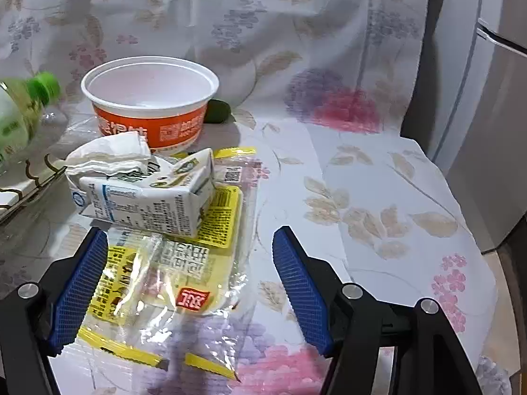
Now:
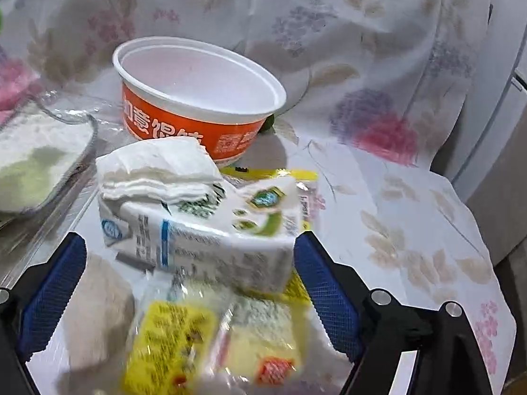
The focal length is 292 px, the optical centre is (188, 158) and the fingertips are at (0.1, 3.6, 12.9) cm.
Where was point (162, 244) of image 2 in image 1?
[106, 202]
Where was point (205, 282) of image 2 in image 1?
[140, 231]
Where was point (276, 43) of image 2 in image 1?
[218, 45]
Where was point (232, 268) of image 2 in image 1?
[151, 216]
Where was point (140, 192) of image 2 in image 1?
[90, 169]
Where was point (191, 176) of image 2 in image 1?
[126, 156]
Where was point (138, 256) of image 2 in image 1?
[98, 217]
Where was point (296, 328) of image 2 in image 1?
[214, 267]
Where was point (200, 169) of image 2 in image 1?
[133, 150]
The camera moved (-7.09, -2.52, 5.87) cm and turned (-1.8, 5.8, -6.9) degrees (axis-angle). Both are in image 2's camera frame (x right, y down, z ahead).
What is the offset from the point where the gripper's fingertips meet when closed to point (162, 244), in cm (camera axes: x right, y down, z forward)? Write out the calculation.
Match in image 1: (106, 202)
Lens distortion: small
Corrected for the turn = (106, 202) rotated by (1.8, -5.8, 6.9) degrees = (69, 182)
Disparity in x = 69 - 162 = -93 px
Pixels from centre = 69 - 188 = -119 px
Depth = (focal length · move right - pixels from centre · move ahead) / disparity = (292 · (-7.09) - (-119) · 5.87) / (-93) = (-2070.28 - (-698.53)) / (-93) = -1371.75 / (-93) = 14.8 cm
Right of the camera = (x - centre x) · depth / focal length = (162 - 188) · 14.8 / 292 = -1.3 cm
Down from the camera = (y - centre y) · depth / focal length = (244 - 158) · 14.8 / 292 = 4.4 cm
From the fingertips = (right, down, depth) - fingertips = (-1.3, 4.4, 14.8) - (0.1, 3.6, 12.9) = (-1.4, 0.8, 1.9) cm
Would the fingertips close on that exact spot? no
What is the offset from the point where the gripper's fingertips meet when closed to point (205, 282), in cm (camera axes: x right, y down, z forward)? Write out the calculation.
Match in image 1: (140, 231)
Lens distortion: small
Corrected for the turn = (140, 231) rotated by (1.8, -5.8, 6.9) degrees = (101, 215)
Disparity in x = 101 - 205 = -104 px
Pixels from centre = 101 - 188 = -87 px
Depth = (focal length · move right - pixels from centre · move ahead) / disparity = (292 · (-7.09) - (-87) · 5.87) / (-104) = (-2070.28 - (-510.69)) / (-104) = -1559.59 / (-104) = 15.0 cm
Right of the camera ≈ 0.9 cm
Down from the camera ≈ 6.8 cm
From the fingertips = (right, down, depth) - fingertips = (0.9, 6.8, 15.0) - (0.1, 3.6, 12.9) = (0.8, 3.2, 2.1) cm
Would the fingertips close on that exact spot? no
